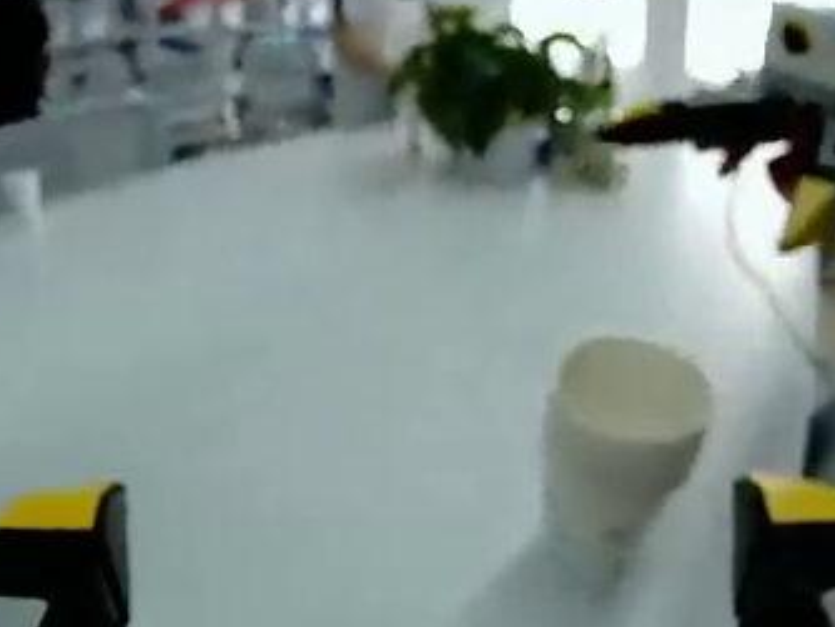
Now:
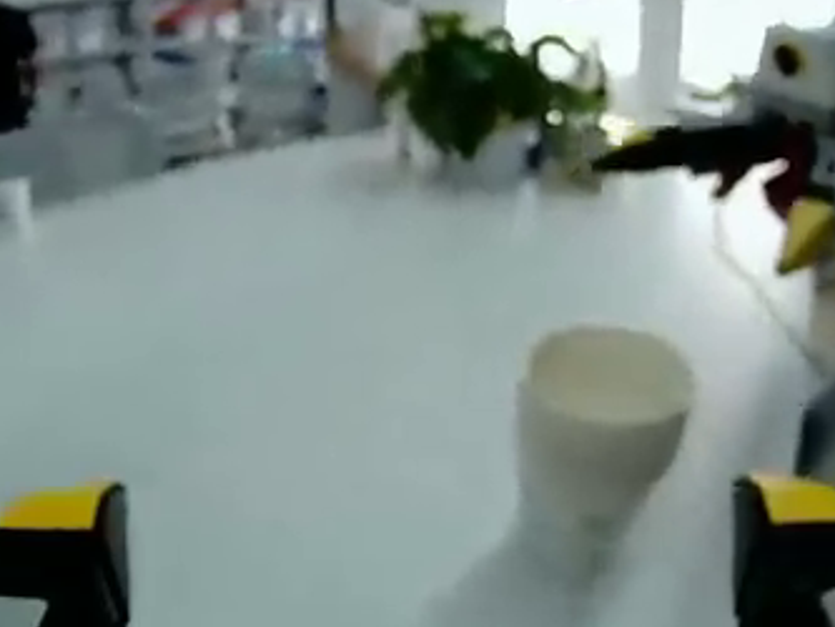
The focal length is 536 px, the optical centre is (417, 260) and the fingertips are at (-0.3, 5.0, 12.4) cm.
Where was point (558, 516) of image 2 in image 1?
[583, 527]
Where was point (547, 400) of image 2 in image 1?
[575, 413]
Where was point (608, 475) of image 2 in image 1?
[630, 488]
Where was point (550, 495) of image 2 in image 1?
[575, 507]
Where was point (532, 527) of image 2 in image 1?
[557, 537]
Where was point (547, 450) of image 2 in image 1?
[574, 463]
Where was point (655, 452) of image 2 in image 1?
[674, 467]
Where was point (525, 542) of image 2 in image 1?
[549, 551]
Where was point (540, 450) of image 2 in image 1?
[566, 462]
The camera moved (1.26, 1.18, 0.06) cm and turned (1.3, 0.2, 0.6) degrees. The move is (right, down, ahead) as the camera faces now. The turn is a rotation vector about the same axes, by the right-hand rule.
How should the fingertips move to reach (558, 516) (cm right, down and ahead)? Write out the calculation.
Same point in image 1: (583, 527)
Lens distortion: too large to triangulate
Estimated depth: about 21.3 cm
Right of the camera: about 6.3 cm
Down from the camera: about 11.3 cm
Offset = (right, down, depth) - fingertips = (6.3, 11.3, 21.3) - (-0.3, 5.0, 12.4) = (6.6, 6.3, 8.9) cm
Would the fingertips close on that exact spot? no
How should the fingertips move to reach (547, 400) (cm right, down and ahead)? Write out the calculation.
Same point in image 1: (575, 413)
Lens distortion: too large to triangulate
Estimated depth: about 19.6 cm
Right of the camera: about 5.0 cm
Down from the camera: about 5.3 cm
Offset = (right, down, depth) - fingertips = (5.0, 5.3, 19.6) - (-0.3, 5.0, 12.4) = (5.3, 0.3, 7.2) cm
Would the fingertips close on that exact spot? no
